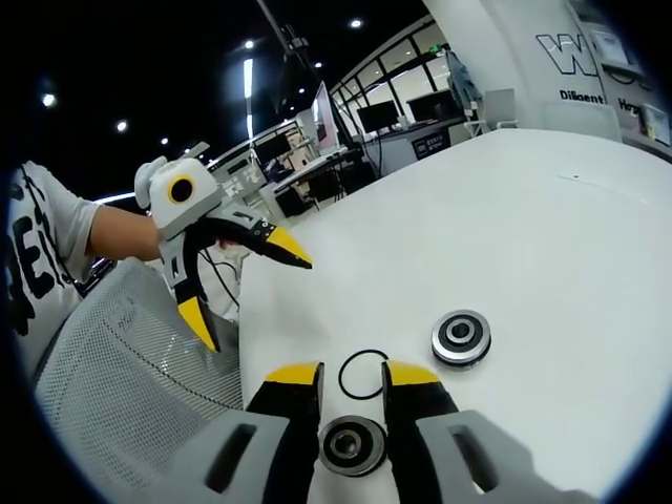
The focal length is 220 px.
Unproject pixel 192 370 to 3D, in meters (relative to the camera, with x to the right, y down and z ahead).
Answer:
(-0.162, 0.118, 0.171)

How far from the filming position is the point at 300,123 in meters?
4.43

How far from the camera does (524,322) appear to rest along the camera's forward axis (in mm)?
122

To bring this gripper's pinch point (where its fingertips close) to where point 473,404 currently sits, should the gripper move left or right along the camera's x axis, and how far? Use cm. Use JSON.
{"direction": "right", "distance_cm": 7.4}

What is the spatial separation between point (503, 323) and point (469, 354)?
0.154ft

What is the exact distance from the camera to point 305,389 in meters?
0.08

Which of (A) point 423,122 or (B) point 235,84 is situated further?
(B) point 235,84

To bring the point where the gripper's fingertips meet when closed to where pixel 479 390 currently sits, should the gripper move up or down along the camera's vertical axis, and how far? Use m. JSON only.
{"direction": "down", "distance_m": 0.022}

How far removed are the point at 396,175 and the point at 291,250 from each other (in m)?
0.49

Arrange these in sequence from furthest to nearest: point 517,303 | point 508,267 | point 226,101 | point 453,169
point 226,101, point 453,169, point 508,267, point 517,303

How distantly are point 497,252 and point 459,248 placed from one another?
0.151 feet

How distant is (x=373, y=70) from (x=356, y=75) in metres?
0.47

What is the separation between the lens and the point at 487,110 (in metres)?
1.49

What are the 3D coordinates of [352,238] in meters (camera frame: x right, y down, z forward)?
(0.010, -0.031, 0.360)

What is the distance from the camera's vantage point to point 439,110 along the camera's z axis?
183.4cm

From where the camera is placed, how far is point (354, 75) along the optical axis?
10.799 feet

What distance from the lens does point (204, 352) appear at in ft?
0.67

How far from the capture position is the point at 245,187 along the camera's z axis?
3.74 meters

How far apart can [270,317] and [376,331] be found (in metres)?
0.15

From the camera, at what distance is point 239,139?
4029 millimetres

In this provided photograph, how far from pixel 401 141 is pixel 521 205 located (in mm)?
1930

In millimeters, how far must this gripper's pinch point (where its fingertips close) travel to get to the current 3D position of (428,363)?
59

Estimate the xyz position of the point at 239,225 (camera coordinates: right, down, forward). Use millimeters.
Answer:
(-102, -31, 195)

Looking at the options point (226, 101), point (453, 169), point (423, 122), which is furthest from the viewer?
point (226, 101)

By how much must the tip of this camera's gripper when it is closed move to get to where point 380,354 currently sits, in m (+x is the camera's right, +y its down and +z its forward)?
(0.024, 0.015, 0.039)

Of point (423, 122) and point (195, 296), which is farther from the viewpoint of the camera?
point (423, 122)

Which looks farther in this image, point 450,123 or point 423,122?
point 423,122
